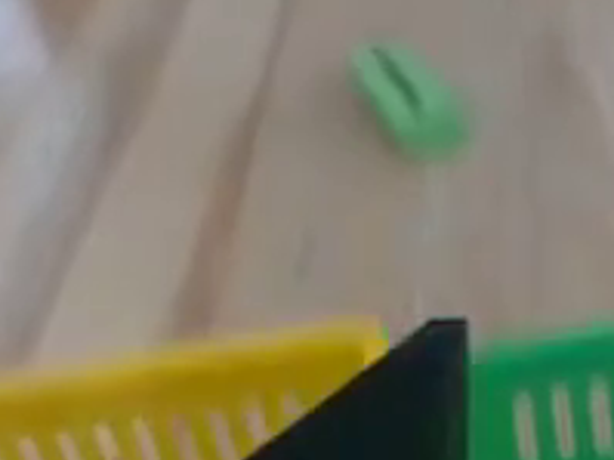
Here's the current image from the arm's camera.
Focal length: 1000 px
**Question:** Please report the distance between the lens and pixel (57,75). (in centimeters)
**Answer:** Its depth is about 41.6 cm.

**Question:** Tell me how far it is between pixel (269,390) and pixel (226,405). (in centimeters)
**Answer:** roughly 0.9 cm

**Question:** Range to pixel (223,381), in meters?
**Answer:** It's roughly 0.191 m from the lens.

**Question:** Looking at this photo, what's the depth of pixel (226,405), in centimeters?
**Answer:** Maybe 19.3 cm.

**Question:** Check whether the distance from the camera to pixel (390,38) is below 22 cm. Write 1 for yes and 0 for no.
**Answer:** 0

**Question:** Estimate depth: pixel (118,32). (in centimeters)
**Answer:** It's 43.5 cm away.

